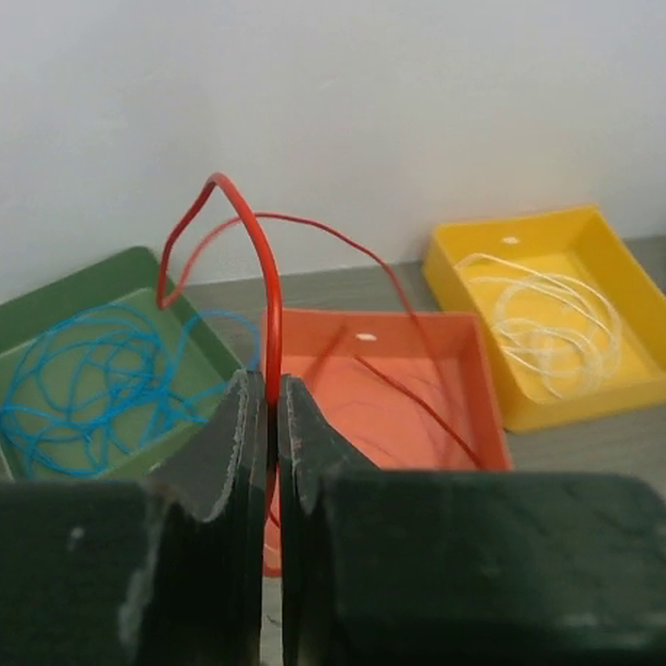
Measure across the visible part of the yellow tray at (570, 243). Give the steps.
Real size ~ 20.5 cm
Edge pixels: (517, 218), (621, 410)
Size in the image = sqrt((621 - 517)**2 + (410 - 218)**2) = 218 px
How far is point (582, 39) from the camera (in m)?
0.435
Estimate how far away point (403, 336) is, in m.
0.502
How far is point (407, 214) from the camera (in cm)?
55.4
